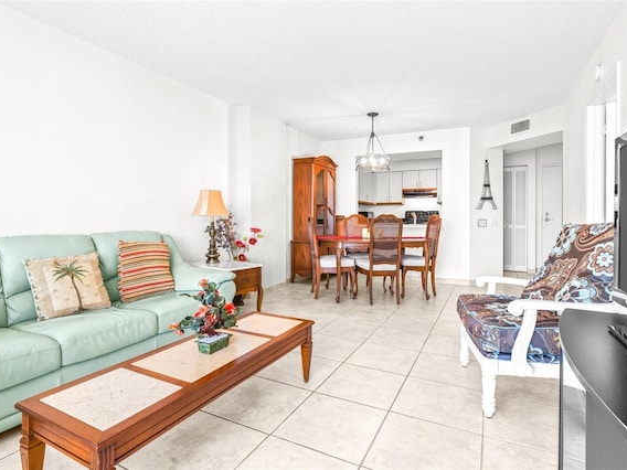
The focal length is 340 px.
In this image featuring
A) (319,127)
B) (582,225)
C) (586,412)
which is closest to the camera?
(586,412)

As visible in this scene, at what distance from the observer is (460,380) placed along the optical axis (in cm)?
218

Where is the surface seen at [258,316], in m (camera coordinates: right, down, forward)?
(-0.37, 0.55, 2.34)

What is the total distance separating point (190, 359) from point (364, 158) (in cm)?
385

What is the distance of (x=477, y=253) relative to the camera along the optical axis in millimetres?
5597

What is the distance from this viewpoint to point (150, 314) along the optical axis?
7.52ft

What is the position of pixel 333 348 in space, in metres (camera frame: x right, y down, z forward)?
(0.17, 0.92, 2.77)

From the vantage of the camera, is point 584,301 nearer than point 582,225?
Yes

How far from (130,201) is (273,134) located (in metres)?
2.39

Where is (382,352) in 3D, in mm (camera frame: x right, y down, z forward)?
(542, 920, 2662)

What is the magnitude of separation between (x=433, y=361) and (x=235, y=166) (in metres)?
3.34

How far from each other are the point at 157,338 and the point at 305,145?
4413 mm

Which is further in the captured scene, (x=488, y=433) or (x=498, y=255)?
(x=498, y=255)

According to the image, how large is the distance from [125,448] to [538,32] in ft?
12.1

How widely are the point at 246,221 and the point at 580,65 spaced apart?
3.99 metres

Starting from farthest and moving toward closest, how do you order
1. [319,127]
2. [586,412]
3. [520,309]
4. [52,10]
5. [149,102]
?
[319,127] > [149,102] > [52,10] > [520,309] > [586,412]

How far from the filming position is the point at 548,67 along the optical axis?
335 cm

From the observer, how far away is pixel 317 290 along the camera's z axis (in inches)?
178

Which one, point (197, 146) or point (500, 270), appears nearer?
point (197, 146)

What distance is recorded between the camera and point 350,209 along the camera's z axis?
6.42m

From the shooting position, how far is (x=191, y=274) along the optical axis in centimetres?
299

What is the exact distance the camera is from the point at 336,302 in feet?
14.0

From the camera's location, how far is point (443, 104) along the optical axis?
4402 millimetres
